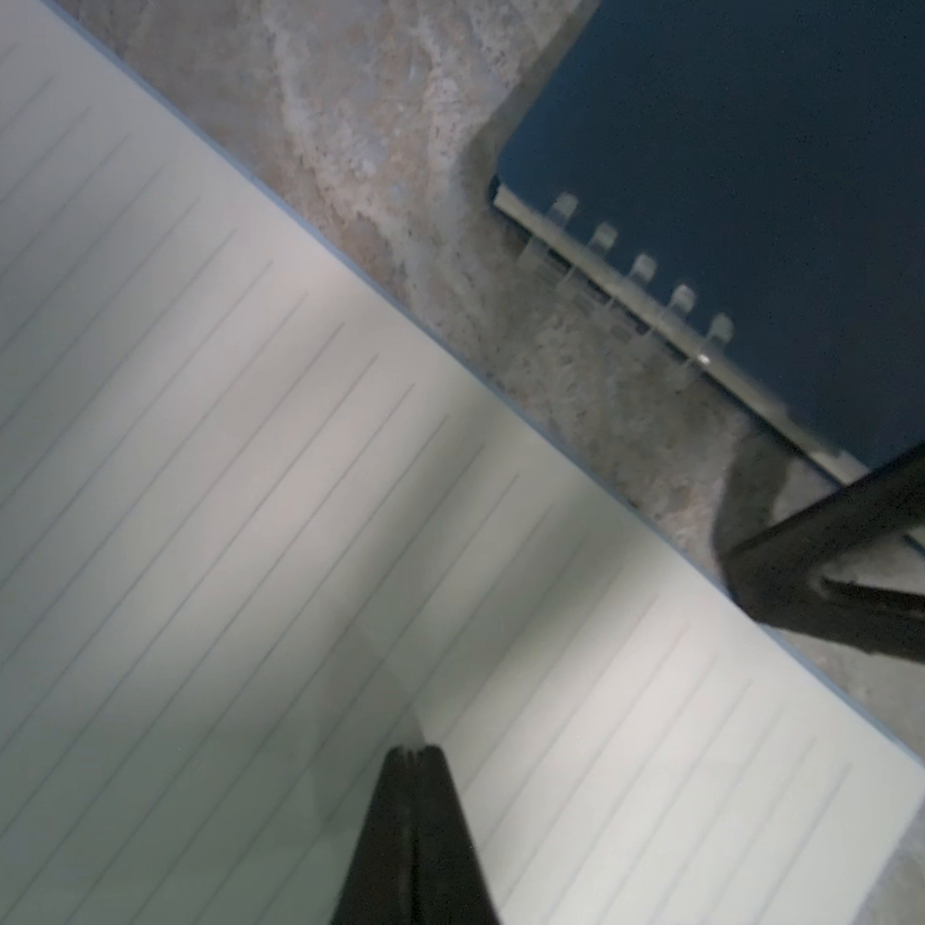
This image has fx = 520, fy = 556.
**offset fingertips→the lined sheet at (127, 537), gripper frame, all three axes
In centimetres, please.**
left 5.3; up 3.4; forward 1.8

